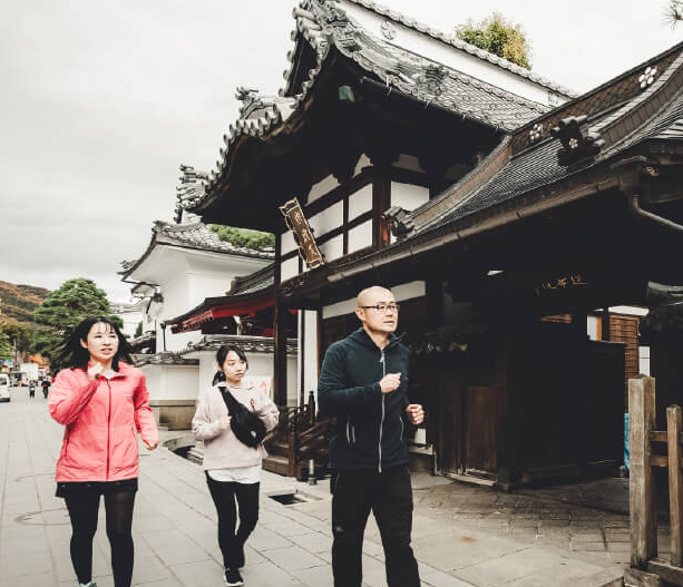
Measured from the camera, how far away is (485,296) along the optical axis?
7.04m

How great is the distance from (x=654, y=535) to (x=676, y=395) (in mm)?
1514

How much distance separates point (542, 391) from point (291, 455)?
13.1 ft

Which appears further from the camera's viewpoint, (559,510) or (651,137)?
(559,510)

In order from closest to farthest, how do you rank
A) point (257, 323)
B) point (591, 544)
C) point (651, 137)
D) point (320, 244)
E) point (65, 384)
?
point (65, 384) < point (651, 137) < point (591, 544) < point (320, 244) < point (257, 323)

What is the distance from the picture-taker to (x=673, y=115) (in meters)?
5.19

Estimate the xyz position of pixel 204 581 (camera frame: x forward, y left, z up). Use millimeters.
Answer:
(3942, 1046, -2200)

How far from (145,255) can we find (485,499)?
15875 millimetres

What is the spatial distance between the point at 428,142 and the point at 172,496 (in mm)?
6501

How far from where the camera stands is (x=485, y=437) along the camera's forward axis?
7.28 meters

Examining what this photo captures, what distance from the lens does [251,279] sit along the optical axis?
54.0ft

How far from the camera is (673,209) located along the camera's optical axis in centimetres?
457

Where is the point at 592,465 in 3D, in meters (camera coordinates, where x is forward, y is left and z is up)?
(7.78, -3.66, -2.51)

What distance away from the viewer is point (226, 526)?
393 centimetres

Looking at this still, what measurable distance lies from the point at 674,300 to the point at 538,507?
359 cm

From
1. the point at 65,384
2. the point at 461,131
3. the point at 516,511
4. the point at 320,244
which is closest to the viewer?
the point at 65,384

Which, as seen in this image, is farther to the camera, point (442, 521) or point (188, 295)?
point (188, 295)

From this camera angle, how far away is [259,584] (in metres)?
3.88

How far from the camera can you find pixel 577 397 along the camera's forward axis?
776cm

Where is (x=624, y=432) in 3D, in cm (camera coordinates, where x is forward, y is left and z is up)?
(828, -437, -216)

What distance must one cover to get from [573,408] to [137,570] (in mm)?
6115

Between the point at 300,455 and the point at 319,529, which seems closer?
the point at 319,529

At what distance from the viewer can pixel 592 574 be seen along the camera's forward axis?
12.6ft
